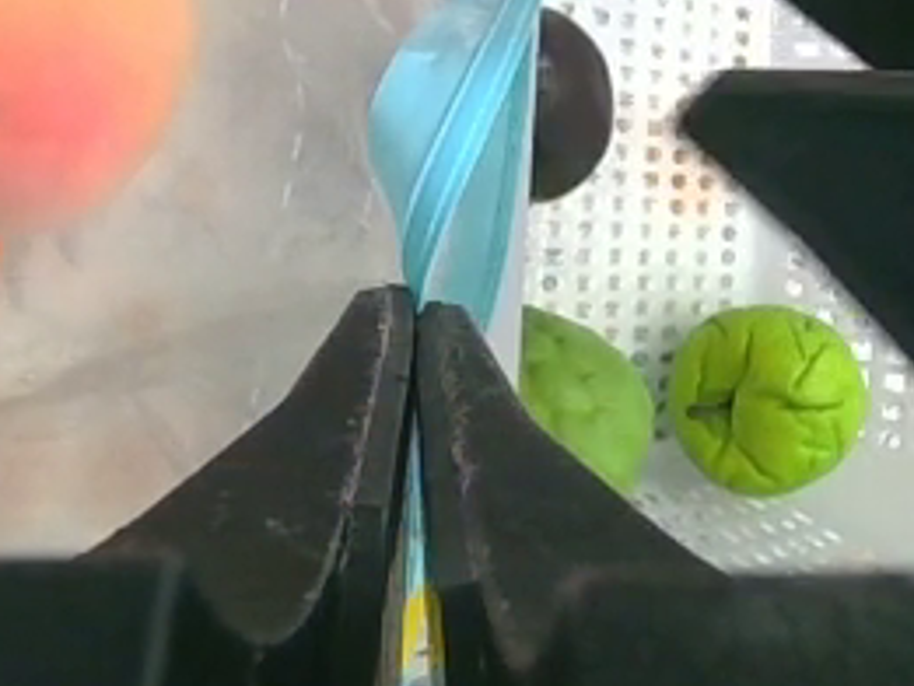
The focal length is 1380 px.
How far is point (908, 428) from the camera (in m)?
0.513
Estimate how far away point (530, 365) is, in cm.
39.6
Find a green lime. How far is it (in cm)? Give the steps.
Location: (768, 386)
Edges: (768, 309), (768, 495)
Span in pixels = 495 - 309 = 186 px
Real span ≈ 6.4 cm
Distance from the camera = focal length × real span / span in pixels = 1380 × 6.4 / 186 = 47.5 cm
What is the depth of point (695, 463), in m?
0.489
